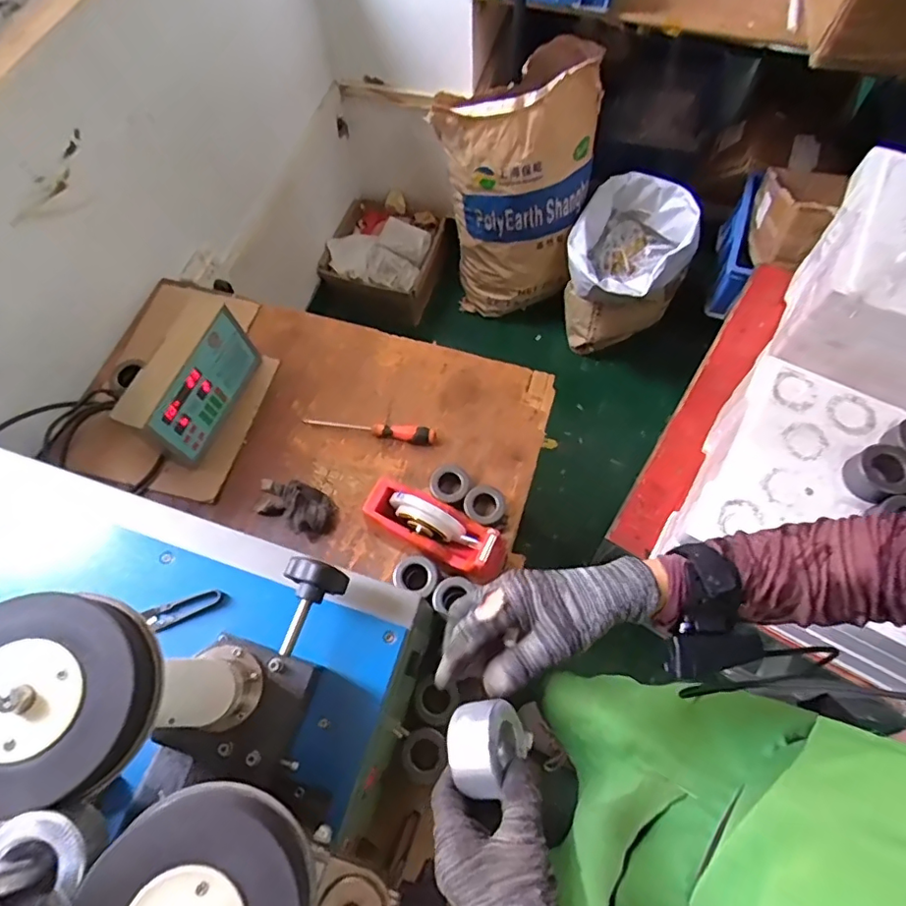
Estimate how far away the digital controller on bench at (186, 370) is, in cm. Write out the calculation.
Edges: (233, 314), (153, 438)
Actual size across the line of sight ≈ 23.3 cm
Apparent size = sqrt((233 - 153)^2 + (438 - 314)^2) = 148 px
Focal length ≈ 540 px
Distance = focal length * actual size / apparent size = 540 * 23.3 / 148 = 85.0 cm
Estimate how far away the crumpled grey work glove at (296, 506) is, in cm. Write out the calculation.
Edges: (260, 486), (336, 522)
Actual size across the line of sight ≈ 12.8 cm
Apparent size = sqrt((336 - 260)^2 + (522 - 486)^2) = 84 px
Distance = focal length * actual size / apparent size = 540 * 12.8 / 84 = 82.3 cm
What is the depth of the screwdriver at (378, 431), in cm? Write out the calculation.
Edges: (305, 424), (436, 434)
Actual size across the line of sight ≈ 21.7 cm
Apparent size = sqrt((436 - 305)^2 + (434 - 424)^2) = 131 px
Distance = focal length * actual size / apparent size = 540 * 21.7 / 131 = 89.5 cm
